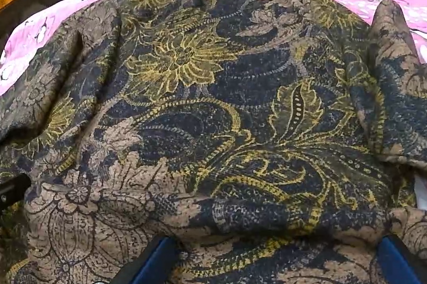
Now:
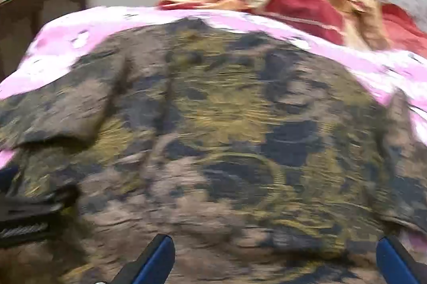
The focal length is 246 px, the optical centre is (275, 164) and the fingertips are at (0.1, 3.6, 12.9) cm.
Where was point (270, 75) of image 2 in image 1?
[227, 10]
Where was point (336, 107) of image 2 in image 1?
[310, 29]
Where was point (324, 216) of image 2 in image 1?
[298, 166]
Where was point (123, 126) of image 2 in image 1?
[69, 102]
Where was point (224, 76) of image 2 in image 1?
[173, 23]
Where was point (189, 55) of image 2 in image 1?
[137, 14]
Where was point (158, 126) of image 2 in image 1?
[100, 92]
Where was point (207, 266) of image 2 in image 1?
[135, 252]
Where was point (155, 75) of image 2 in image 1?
[104, 43]
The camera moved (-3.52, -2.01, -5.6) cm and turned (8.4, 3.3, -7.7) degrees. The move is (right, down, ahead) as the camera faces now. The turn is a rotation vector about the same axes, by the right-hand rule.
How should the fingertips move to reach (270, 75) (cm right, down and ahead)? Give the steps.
Match in image 1: (227, 10)
Lens distortion: too large to triangulate
Estimated depth ≈ 27.4 cm
Right of the camera ≈ -0.6 cm
Down from the camera ≈ -10.5 cm
From the fingertips = (right, down, depth) − fingertips = (-0.6, -10.5, 27.4) − (0.1, 3.6, 12.9) = (-0.7, -14.1, 14.5) cm
Between the fingers? no
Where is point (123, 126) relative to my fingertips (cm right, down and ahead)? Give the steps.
Match in image 1: (69, 102)
Lens distortion: too large to triangulate
Estimated depth ≈ 22.0 cm
Right of the camera ≈ -16.0 cm
Down from the camera ≈ -4.1 cm
From the fingertips = (right, down, depth) − fingertips = (-16.0, -4.1, 22.0) − (0.1, 3.6, 12.9) = (-16.1, -7.7, 9.1) cm
Between the fingers? no
